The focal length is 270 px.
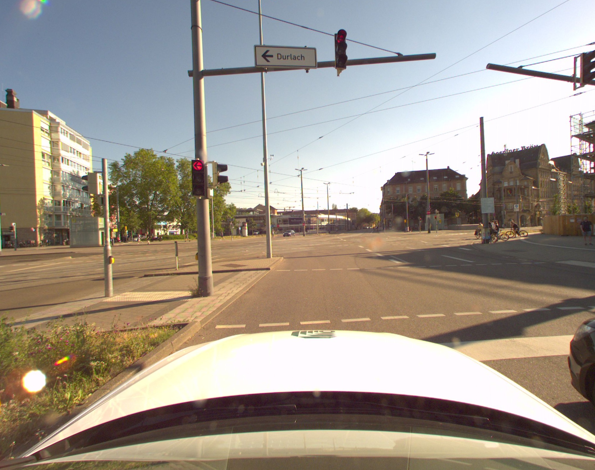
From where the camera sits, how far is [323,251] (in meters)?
18.5

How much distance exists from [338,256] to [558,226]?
86.0 feet

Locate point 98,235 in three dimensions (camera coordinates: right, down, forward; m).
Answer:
(-28.33, -0.01, 39.67)

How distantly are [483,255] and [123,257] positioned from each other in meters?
23.1

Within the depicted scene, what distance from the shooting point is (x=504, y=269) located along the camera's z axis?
31.0ft

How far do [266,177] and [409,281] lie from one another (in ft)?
29.2

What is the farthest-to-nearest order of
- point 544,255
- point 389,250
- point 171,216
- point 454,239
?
1. point 171,216
2. point 454,239
3. point 389,250
4. point 544,255

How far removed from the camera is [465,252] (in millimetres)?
15921

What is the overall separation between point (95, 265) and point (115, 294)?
373 inches

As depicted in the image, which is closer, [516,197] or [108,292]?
[108,292]

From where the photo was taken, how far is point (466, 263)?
11314 millimetres

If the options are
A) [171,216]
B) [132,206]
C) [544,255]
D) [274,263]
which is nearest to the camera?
[274,263]

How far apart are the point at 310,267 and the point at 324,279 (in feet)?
8.64

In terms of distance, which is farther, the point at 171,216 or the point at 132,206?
the point at 171,216

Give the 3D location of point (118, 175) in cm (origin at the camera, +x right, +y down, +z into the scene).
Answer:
(-3877, -1287, 6003)

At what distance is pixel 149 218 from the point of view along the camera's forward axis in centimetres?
6381

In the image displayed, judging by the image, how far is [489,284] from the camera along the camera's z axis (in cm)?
697

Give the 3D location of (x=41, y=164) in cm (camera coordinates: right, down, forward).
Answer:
(-4479, -1223, 4889)

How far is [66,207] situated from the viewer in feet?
176

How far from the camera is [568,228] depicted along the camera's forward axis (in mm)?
24475

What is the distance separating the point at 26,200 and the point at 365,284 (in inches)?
2435

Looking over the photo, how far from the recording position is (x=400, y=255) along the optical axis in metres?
15.2

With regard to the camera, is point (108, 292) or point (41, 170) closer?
point (108, 292)
